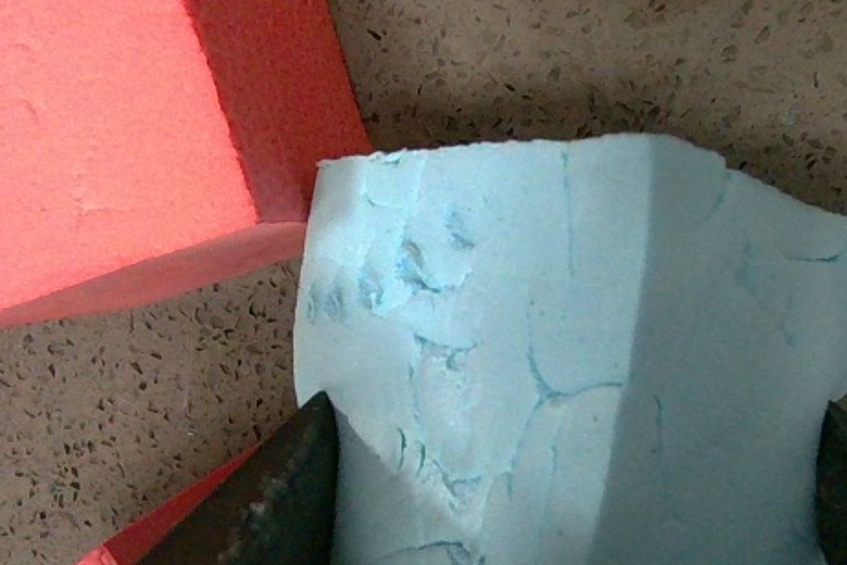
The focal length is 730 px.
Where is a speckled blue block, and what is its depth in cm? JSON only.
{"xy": [582, 347], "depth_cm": 7.6}
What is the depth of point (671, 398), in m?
0.078
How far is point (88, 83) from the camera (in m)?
0.089
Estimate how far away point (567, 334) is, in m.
0.077
